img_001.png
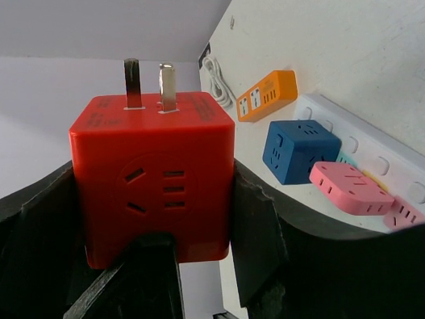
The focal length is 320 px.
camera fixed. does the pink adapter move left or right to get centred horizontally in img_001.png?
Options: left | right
left
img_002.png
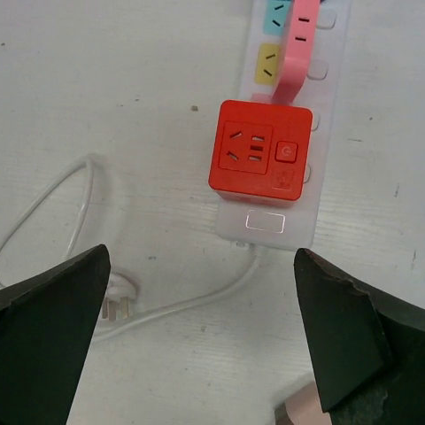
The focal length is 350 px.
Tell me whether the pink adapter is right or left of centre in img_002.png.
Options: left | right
right
